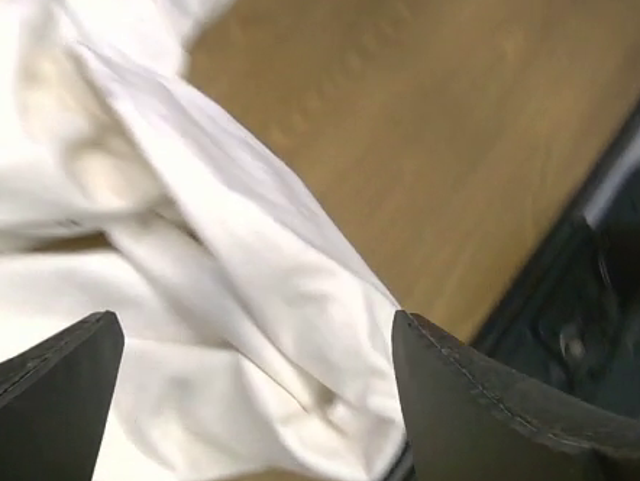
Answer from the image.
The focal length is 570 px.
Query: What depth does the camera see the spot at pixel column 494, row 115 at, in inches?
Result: Roughly 17.7 inches from the viewpoint.
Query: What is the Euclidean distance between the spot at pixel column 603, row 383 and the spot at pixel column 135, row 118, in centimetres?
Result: The distance is about 37.8 centimetres.
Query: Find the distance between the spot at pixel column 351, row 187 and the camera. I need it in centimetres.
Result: About 38.2 centimetres.
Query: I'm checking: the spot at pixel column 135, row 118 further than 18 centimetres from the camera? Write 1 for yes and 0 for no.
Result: 1
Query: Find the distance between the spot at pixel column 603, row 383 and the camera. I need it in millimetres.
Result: Looks like 429 millimetres.
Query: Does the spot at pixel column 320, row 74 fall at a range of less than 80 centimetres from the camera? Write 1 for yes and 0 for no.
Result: 1
